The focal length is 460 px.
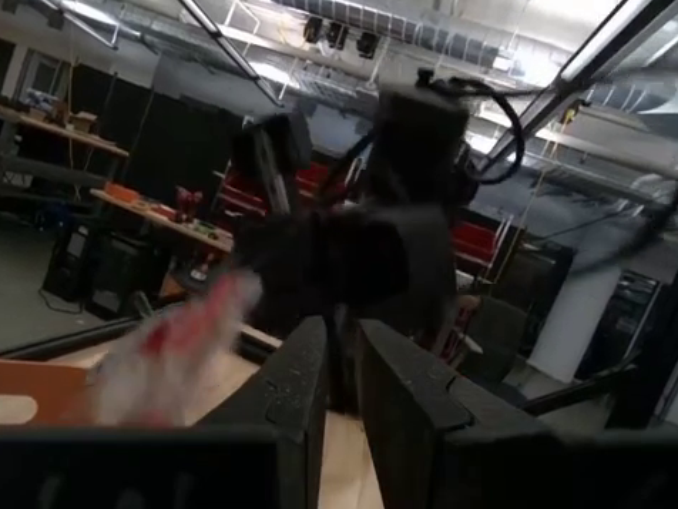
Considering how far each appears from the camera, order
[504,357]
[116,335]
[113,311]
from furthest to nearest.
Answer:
[504,357] > [113,311] > [116,335]

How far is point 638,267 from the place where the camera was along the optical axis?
4415mm

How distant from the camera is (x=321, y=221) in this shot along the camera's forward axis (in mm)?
256

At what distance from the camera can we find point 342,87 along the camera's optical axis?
4.498 meters

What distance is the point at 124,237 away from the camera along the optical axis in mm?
2811

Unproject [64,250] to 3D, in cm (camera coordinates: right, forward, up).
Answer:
(-169.3, 271.1, 2.7)

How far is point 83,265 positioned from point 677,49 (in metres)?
3.786

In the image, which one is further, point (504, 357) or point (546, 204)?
point (546, 204)

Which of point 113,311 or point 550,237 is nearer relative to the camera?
point 113,311

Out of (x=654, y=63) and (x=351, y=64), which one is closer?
(x=654, y=63)

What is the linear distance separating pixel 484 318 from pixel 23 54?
4.722 metres

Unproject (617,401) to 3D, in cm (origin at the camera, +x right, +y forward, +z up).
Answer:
(40.8, 70.5, -21.6)

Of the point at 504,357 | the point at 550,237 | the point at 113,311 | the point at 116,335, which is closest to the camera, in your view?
the point at 116,335

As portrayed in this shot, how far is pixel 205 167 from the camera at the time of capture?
3.947m

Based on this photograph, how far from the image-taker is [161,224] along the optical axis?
2.840 meters

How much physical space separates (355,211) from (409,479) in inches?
7.89

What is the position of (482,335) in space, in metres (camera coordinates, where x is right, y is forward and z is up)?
(0.980, 3.256, -0.560)

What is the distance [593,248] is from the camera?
439.9 centimetres

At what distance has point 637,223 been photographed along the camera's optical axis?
172.93 inches

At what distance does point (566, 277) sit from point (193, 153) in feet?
11.694

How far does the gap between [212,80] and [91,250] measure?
262.9 centimetres

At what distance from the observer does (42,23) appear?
4233 mm

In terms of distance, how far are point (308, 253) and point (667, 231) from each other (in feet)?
16.622
